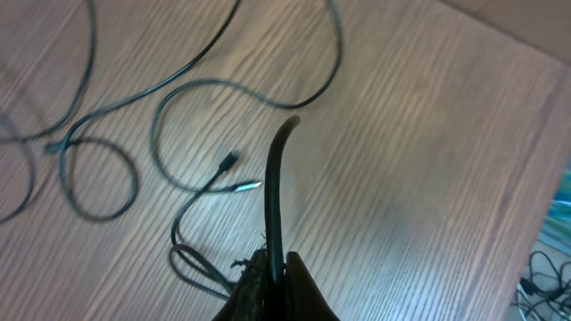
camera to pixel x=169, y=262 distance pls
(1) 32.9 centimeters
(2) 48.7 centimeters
1
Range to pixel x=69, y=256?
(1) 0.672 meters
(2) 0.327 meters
2
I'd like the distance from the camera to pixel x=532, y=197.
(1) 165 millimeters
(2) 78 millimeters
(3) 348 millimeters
3
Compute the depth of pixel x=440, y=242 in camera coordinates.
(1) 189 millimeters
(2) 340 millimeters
2
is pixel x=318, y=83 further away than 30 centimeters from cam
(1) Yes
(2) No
1
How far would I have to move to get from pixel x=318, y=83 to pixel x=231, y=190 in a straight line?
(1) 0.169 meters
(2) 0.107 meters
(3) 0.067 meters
1
